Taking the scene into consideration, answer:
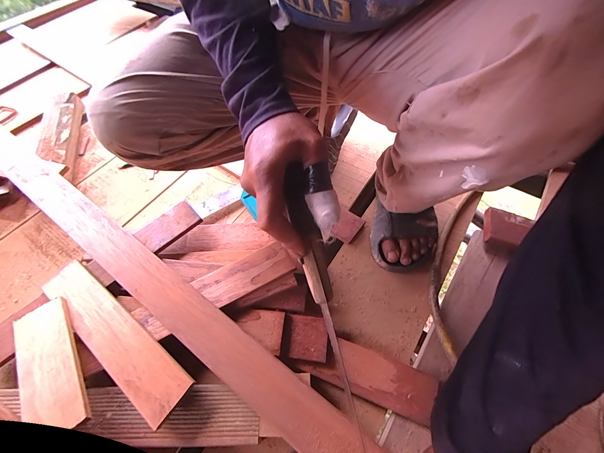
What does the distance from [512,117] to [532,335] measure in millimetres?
167

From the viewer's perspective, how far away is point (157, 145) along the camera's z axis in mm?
327

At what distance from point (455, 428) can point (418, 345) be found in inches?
7.47

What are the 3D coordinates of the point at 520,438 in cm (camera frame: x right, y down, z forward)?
(19.2, 18.6, 23.1)

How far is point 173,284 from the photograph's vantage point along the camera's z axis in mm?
419

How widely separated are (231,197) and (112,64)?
1.08 m

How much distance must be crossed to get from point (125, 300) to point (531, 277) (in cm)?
55.7

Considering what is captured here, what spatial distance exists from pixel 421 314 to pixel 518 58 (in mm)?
412

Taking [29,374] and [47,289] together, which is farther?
[47,289]

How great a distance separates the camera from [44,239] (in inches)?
21.99

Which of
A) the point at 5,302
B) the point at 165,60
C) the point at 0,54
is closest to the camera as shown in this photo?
the point at 165,60

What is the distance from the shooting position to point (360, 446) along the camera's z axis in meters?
0.33

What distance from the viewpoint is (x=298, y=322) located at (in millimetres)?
427

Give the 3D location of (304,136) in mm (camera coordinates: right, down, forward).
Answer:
(3, -77, 225)

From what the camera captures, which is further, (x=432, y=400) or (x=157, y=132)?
(x=432, y=400)

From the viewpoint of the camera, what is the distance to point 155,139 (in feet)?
1.06

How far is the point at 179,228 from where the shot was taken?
0.50 metres

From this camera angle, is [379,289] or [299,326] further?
[379,289]

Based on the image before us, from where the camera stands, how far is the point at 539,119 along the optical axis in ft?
0.49

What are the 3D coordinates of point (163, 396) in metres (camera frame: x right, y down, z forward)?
(-0.181, 0.223, 0.344)

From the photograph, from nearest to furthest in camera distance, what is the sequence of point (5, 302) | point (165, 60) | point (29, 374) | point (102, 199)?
point (165, 60) → point (29, 374) → point (5, 302) → point (102, 199)

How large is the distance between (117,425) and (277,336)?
23.9cm

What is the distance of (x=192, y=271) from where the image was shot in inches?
18.61
